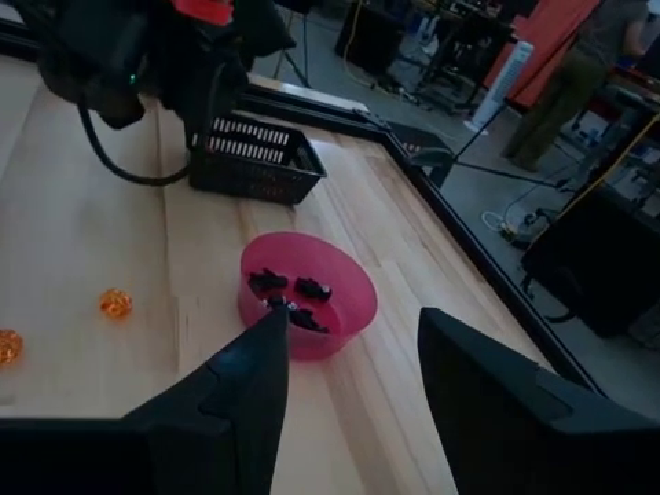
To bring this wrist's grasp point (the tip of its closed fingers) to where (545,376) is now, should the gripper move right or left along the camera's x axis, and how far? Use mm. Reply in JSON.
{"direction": "right", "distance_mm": 28}

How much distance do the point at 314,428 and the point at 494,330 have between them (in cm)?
26.6

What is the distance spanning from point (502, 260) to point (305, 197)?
2200 mm

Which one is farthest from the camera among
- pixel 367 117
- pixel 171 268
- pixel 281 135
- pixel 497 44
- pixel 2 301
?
pixel 497 44

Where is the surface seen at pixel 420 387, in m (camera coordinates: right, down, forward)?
(0.077, 0.120, 0.389)

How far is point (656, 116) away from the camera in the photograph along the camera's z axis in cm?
230.1

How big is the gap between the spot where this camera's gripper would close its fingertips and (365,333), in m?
0.311

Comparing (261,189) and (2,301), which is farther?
(261,189)

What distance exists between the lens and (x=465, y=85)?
4.755 meters

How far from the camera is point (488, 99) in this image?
13.730 ft

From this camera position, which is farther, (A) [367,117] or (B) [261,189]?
(A) [367,117]

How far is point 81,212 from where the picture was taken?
38.7 cm

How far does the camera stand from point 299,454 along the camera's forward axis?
0.974 feet

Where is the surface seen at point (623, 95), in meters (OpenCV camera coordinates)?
(1.757, -0.911, 2.752)

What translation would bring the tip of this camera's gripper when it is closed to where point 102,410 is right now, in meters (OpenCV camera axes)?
(-0.145, 0.081, 0.158)

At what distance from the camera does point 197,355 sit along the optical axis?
324 mm

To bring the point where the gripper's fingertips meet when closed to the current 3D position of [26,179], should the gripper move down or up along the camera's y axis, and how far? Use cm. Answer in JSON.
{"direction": "up", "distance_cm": 8.0}

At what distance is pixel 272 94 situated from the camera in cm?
75.6

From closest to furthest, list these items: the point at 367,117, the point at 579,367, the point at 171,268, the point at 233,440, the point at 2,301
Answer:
the point at 233,440 < the point at 2,301 < the point at 171,268 < the point at 579,367 < the point at 367,117

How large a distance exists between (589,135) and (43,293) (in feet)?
14.601

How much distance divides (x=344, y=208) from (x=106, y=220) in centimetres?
28.9

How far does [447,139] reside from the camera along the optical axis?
3.707 metres

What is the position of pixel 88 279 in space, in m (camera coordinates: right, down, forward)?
(-0.186, 0.025, 0.336)

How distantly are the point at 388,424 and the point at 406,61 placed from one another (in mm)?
5019

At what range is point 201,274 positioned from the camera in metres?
0.388

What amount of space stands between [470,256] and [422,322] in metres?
0.528
